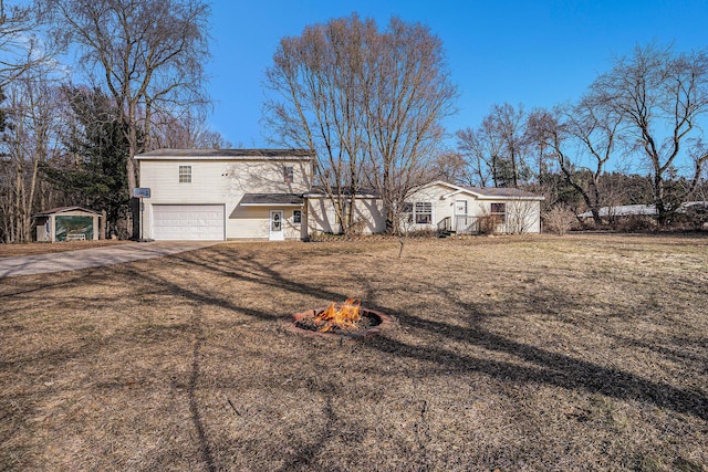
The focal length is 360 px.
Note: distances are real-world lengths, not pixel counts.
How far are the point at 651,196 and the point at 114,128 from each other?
38706mm

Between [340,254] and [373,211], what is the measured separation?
951cm

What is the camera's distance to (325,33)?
731 inches

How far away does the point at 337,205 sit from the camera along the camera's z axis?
782 inches

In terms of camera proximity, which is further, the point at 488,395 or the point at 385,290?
the point at 385,290

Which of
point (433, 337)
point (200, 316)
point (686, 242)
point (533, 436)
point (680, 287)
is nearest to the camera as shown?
point (533, 436)

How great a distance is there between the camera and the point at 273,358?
334 cm

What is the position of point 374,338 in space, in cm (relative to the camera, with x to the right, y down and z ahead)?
(22, 112, 388)

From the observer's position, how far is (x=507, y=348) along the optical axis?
3.54 metres

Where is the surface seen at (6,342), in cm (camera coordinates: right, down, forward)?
(-364, 111, 372)

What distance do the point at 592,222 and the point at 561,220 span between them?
16.5 metres

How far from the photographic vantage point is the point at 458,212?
21.6 m

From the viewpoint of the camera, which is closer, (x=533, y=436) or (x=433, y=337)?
(x=533, y=436)

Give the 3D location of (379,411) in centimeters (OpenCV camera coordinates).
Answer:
(18, 120, 243)

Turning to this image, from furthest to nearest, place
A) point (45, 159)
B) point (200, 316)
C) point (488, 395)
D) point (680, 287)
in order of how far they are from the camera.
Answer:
point (45, 159)
point (680, 287)
point (200, 316)
point (488, 395)

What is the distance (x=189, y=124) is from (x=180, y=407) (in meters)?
27.5

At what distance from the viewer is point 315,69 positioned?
62.4ft

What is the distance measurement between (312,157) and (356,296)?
1582 cm

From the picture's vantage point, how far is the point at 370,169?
20062mm

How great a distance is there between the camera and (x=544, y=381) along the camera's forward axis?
2832 millimetres

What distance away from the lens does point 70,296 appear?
577 centimetres

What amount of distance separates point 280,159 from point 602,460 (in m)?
20.2

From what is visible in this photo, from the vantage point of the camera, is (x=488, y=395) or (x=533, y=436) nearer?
(x=533, y=436)
